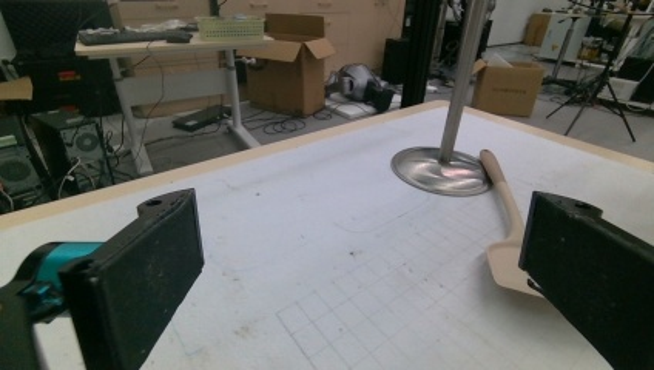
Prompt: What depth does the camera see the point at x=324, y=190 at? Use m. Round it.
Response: 0.44 meters.

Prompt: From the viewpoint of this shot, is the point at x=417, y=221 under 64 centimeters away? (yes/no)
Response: Yes.

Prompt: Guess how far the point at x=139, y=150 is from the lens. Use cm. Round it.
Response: 180 centimeters.

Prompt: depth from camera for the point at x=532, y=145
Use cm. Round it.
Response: 58 centimeters.

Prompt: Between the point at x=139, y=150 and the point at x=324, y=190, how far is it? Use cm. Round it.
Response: 171 centimeters.

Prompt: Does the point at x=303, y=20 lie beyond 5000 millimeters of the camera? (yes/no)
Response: No.

